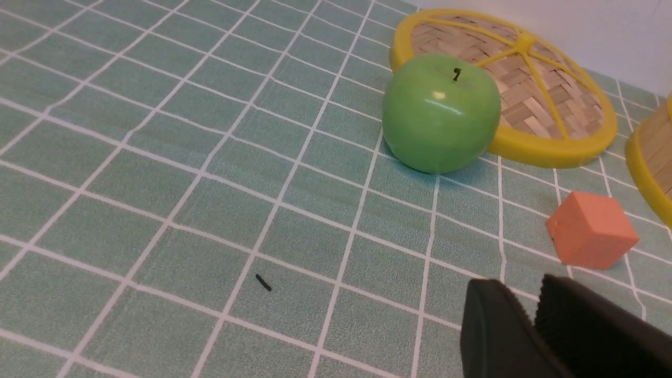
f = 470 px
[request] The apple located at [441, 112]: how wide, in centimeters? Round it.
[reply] 8 cm
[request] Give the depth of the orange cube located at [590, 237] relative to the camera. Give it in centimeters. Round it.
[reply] 29 cm
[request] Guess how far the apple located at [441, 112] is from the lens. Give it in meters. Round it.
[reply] 0.29 m
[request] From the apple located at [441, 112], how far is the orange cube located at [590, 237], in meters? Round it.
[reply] 0.12 m
